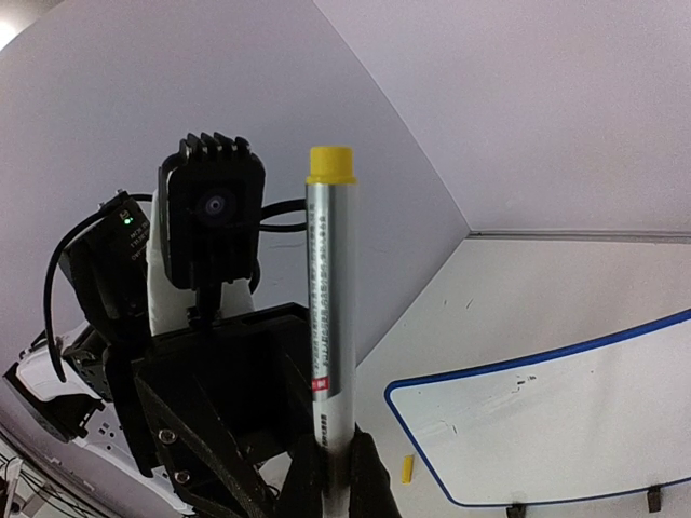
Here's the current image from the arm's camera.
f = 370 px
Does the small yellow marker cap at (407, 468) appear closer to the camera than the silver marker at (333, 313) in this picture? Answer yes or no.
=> no
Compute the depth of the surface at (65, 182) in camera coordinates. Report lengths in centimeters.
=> approximately 51.9 centimeters
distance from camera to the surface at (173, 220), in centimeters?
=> approximately 11.7 centimeters
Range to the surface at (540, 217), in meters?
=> approximately 0.702 meters
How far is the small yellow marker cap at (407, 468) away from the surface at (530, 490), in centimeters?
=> approximately 20.8 centimeters
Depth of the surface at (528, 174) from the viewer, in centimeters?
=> approximately 65.3 centimeters
